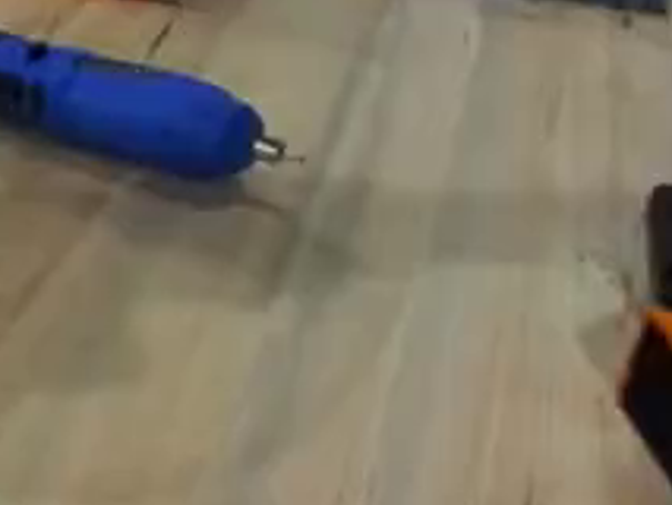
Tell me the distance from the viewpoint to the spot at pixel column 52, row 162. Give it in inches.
Estimated at 21.5 in.
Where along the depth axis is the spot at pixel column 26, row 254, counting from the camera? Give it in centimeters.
Roughly 47.8 cm.
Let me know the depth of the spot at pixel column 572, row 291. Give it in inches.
It's 21.1 in away.
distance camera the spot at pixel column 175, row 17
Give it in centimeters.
Roughly 71.4 cm.
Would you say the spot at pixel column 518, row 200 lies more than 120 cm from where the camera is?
no
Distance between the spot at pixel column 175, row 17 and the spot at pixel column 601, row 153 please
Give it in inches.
I'd say 10.3 in.
